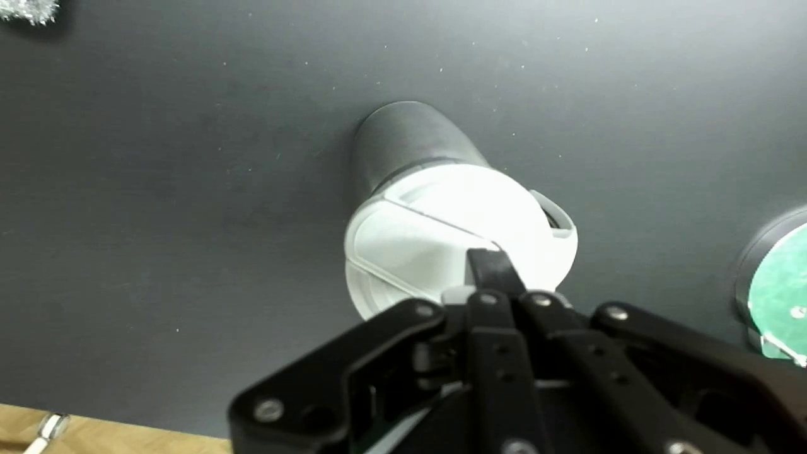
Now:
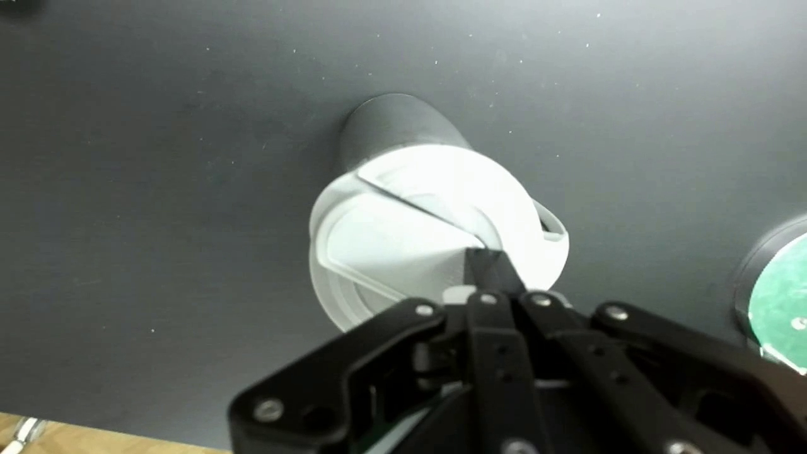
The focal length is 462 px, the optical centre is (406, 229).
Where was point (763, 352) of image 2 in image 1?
[763, 340]
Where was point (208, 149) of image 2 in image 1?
[227, 158]
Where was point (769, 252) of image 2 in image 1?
[768, 243]
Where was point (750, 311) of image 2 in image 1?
[750, 301]
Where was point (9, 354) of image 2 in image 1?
[44, 355]
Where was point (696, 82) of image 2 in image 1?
[693, 81]
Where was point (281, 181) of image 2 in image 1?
[296, 186]
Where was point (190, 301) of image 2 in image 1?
[212, 302]
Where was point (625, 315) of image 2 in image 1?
on the gripper
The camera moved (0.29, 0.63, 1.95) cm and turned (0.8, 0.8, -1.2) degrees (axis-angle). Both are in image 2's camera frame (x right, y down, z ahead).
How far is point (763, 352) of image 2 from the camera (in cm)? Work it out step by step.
In image 1: (763, 340)
Lens distortion: small
Without the rotation = (763, 340) rotated by (-0.8, -0.8, 1.2) degrees = (752, 353)
Parallax in x = 752 - 763 = -11 px
Pixels from centre = 752 - 406 = 346 px
Depth = (focal length * move right - pixels from centre * move ahead) / parallax = (462 * 0.29 - 346 * 1.95) / (-11) = (133.98 - 674.7) / (-11) = -540.72 / (-11) = 49.2 cm
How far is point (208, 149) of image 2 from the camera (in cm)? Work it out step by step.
In image 1: (227, 158)
Lens distortion: small
Without the rotation = (227, 158) rotated by (-0.8, -0.8, 1.2) degrees = (221, 160)
Parallax in x = 221 - 208 = 13 px
Pixels from centre = 221 - 406 = -185 px
Depth = (focal length * move right - pixels from centre * move ahead) / parallax = (462 * 0.29 - (-185) * 1.95) / 13 = (133.98 - (-360.75)) / 13 = 494.73 / 13 = 38.1 cm
